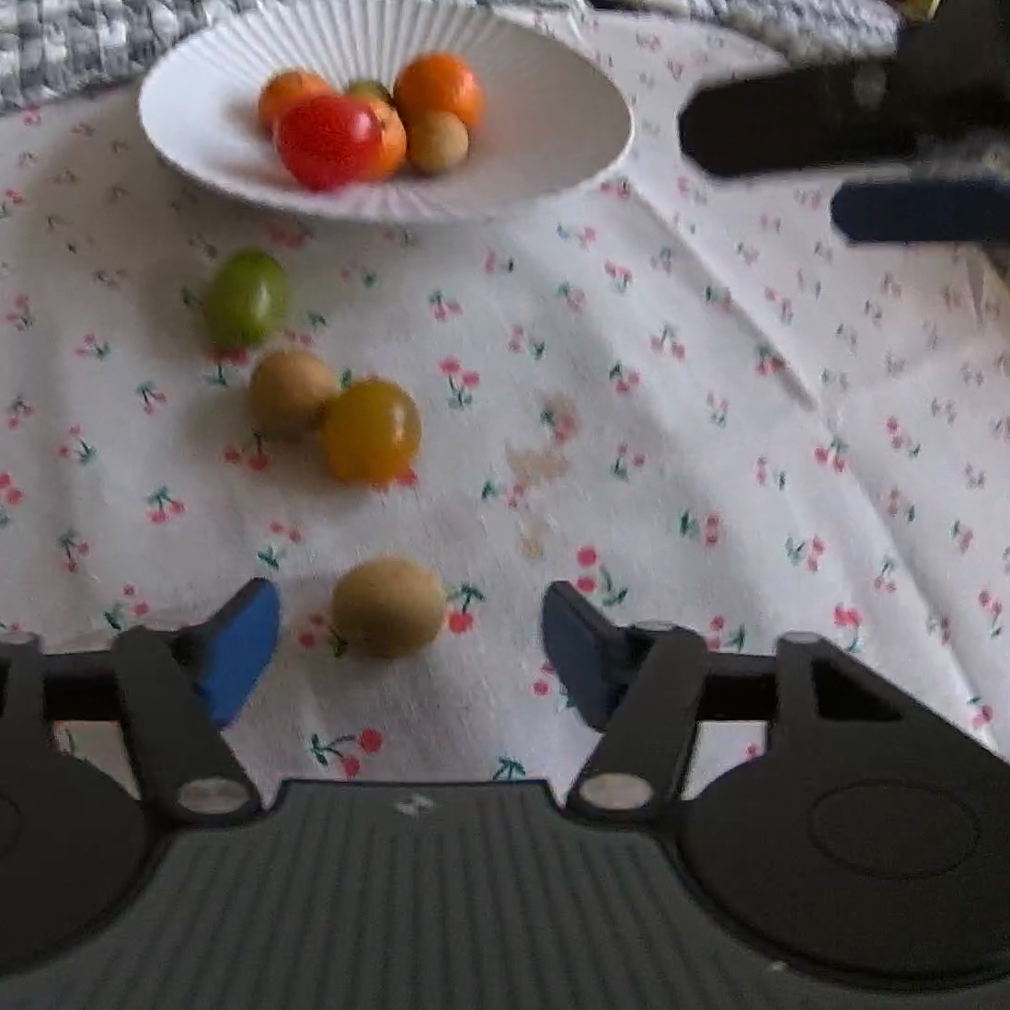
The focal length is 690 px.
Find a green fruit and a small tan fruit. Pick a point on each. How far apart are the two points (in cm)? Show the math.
Green fruit: pixel (246, 305), depth ≈ 21.5 cm
Small tan fruit: pixel (292, 384), depth ≈ 19.8 cm
Gap in the image plane ≈ 3.3 cm
Depth gap = 21.5 - 19.8 = 1.7 cm
Distance = √(gap in the image plane² + depth gap²) = √(3.3² + 1.7²) = 3.7 cm
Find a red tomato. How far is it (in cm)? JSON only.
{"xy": [327, 140], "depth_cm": 22.3}
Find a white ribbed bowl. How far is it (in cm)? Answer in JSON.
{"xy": [557, 123], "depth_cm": 28.4}
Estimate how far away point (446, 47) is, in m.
0.32
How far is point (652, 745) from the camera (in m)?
0.07
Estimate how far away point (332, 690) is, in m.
0.17
